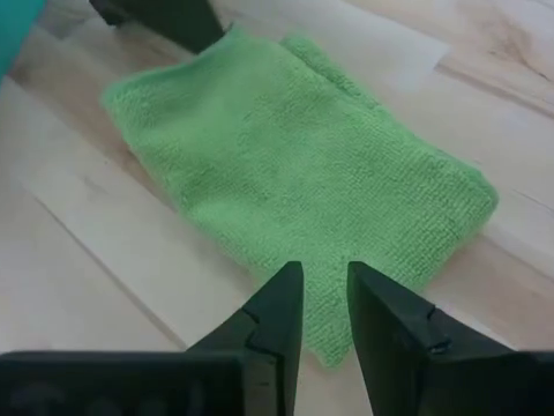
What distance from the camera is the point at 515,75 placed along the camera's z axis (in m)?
0.208

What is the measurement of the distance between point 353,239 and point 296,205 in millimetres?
32

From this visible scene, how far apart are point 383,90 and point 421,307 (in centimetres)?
17.3

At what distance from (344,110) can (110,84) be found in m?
0.162

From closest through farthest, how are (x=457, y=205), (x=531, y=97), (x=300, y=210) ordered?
(x=457, y=205)
(x=300, y=210)
(x=531, y=97)

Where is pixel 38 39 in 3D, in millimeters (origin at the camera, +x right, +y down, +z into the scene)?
(-178, -125, 284)

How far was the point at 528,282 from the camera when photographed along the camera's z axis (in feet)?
0.540

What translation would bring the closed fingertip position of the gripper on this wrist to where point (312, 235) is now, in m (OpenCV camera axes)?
(0.002, -0.007, 0.065)

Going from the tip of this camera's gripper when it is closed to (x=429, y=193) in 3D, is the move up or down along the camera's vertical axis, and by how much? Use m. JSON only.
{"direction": "up", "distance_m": 0.026}

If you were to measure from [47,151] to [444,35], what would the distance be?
0.845ft

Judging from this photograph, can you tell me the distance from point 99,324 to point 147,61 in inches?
6.74

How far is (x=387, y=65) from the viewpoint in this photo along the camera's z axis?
22.5 cm

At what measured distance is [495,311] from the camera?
0.162 m

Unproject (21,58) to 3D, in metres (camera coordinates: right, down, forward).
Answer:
(-0.187, -0.109, 0.278)

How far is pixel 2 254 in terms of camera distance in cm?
21.2

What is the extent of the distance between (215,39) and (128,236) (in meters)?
0.118

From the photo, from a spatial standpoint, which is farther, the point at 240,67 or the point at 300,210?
the point at 240,67

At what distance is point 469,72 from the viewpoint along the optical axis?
214 mm

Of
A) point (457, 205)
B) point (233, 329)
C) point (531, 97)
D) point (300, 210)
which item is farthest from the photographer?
point (531, 97)

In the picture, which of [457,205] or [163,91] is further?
[163,91]

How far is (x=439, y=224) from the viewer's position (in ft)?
0.521

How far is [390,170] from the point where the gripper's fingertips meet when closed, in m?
0.083

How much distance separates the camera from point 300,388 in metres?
0.163

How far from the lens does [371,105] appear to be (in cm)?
19.1

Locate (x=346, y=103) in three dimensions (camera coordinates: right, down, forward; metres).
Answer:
(0.036, -0.053, 0.191)

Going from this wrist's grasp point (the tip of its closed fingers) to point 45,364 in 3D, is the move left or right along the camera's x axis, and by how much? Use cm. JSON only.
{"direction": "left", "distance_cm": 3.6}
